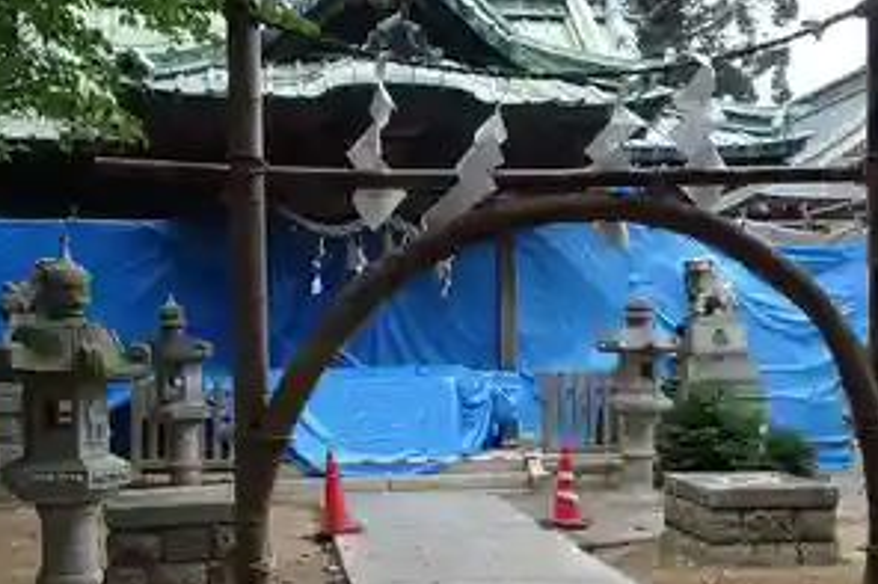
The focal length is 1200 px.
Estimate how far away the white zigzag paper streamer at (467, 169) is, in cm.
337.7
